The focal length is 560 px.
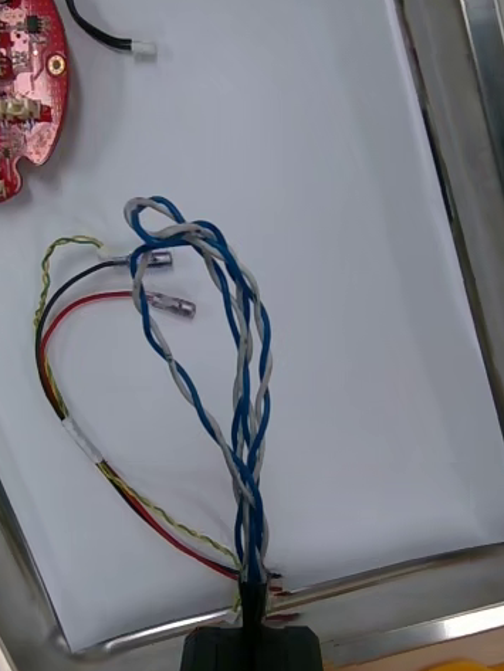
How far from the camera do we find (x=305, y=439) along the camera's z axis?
0.23 m

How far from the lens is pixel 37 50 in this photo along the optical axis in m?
0.20

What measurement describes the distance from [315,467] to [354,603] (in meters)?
0.06

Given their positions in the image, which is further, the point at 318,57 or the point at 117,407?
the point at 117,407

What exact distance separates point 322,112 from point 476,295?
3.56 inches

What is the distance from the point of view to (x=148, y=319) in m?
0.22

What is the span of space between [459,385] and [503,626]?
0.317 ft

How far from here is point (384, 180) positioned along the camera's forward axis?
21.4 cm

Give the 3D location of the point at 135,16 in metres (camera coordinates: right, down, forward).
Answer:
(-0.042, -0.115, 0.208)

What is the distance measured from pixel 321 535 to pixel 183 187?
0.16 m

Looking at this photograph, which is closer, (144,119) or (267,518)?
(144,119)

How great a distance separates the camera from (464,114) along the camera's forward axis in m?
0.19

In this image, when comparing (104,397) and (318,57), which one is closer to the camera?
(318,57)

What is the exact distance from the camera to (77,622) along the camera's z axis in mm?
252

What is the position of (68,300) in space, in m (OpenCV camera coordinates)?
(-0.074, -0.014, 0.227)

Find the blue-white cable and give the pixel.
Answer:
(249, 386)

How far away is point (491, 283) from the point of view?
0.21 m

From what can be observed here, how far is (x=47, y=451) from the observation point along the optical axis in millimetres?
239
